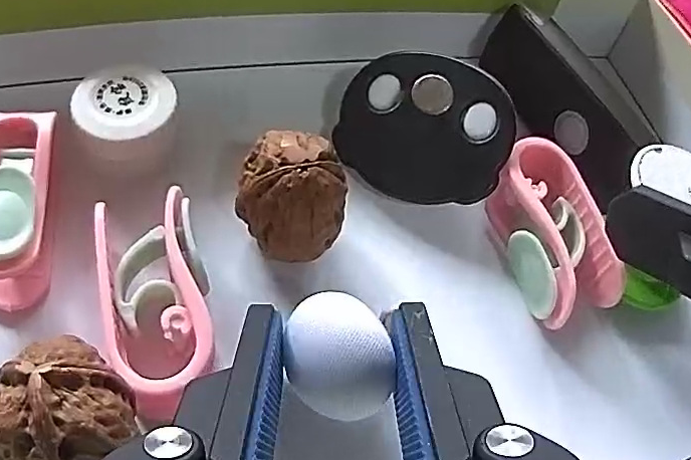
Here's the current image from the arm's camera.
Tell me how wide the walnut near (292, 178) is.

23 mm.

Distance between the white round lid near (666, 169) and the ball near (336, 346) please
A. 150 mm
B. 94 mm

B.

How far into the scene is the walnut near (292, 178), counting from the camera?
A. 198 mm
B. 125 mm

B.

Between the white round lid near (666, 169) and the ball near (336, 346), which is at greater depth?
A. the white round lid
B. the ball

A.

